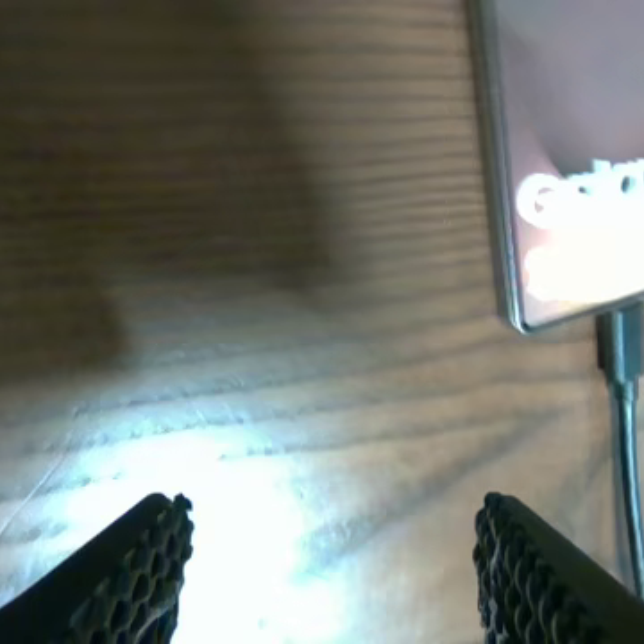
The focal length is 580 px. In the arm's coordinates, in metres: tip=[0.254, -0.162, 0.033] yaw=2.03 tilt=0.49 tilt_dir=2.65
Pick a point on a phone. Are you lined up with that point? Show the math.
Phone: at (605, 74)
Spot straight below the gripper: (256, 439)
Offset right in the image ≈ 0.087 m
Offset up in the image ≈ 0.085 m
Image right, in the arm's axes = (cos(yaw), sin(yaw)) = (cos(2.03), sin(2.03)) = (-0.443, 0.896)
Image up, in the arm's axes = (-sin(yaw), cos(yaw)) = (-0.896, -0.443)
Move = offset right · image right + offset up · image up = 0.087 · (-0.443, 0.896) + 0.085 · (-0.896, -0.443) = (-0.115, 0.040) m
Target = tip + move = (0.254, -0.162) + (-0.115, 0.040) = (0.139, -0.122) m
Length of the move = √((-0.115)² + 0.040²) = 0.122 m
Lined up (within 0.02 m)? 0.122 ≥ 0.02, so no
